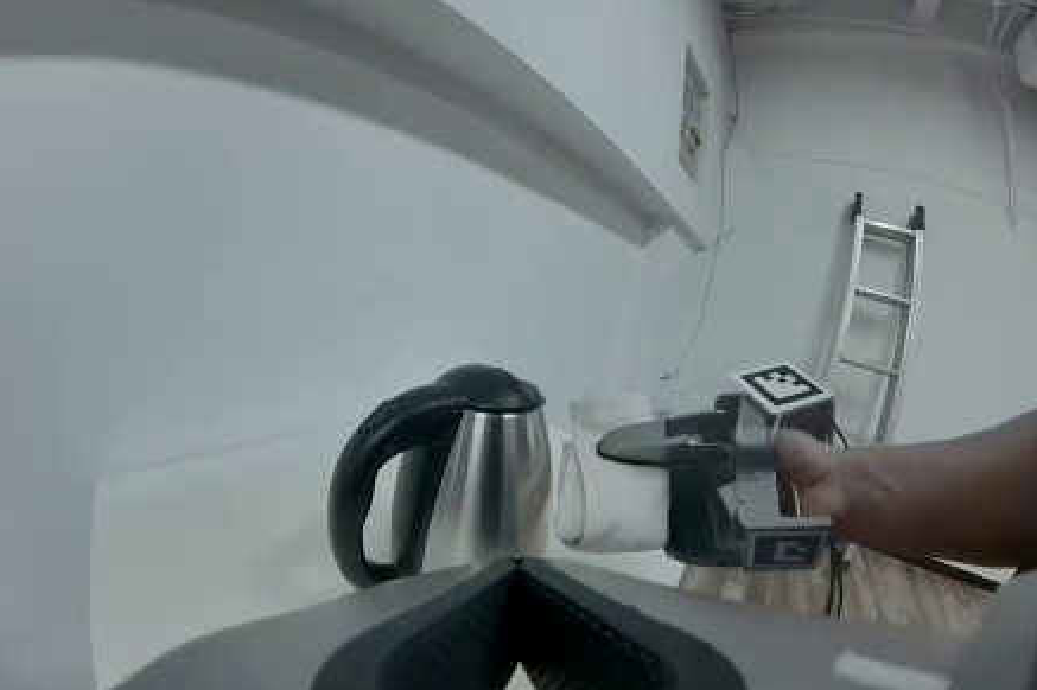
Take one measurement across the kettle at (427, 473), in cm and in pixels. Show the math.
True size ≈ 16.9 cm
Edge pixels: (330, 492), (549, 451)
Size in pixels = √((549 - 330)² + (492 - 451)²) = 223 px
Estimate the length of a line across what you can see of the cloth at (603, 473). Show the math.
True size ≈ 8.0 cm
Edge pixels: (561, 473), (665, 473)
Size in pixels = 665 - 561 = 104 px
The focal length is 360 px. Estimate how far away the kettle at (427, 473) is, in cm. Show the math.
Distance = focal length · true size / size in pixels = 360 · 16.9 / 223 = 27.3 cm
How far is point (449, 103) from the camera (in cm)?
56.7
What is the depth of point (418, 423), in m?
0.239
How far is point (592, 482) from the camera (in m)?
0.254
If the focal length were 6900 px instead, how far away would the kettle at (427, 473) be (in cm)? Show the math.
Distance = focal length · true size / size in pixels = 6900 · 16.9 / 223 = 522.9 cm
